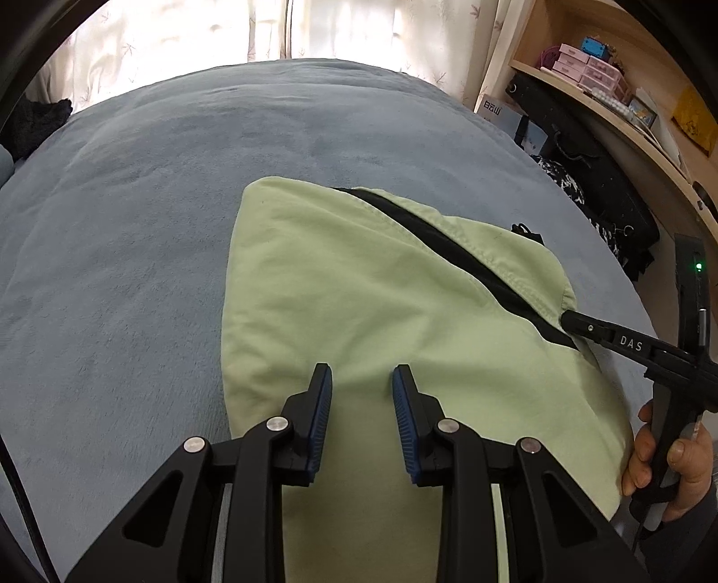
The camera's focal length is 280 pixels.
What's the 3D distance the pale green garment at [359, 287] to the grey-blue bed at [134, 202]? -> About 26.0 centimetres apart.
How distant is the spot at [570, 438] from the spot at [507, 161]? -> It comes to 48.5 centimetres.
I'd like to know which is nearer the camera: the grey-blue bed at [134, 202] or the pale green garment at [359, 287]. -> Closer: the pale green garment
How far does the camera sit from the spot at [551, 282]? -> Depth: 19.1 centimetres.
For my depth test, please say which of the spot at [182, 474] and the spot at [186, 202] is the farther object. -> The spot at [186, 202] is farther.
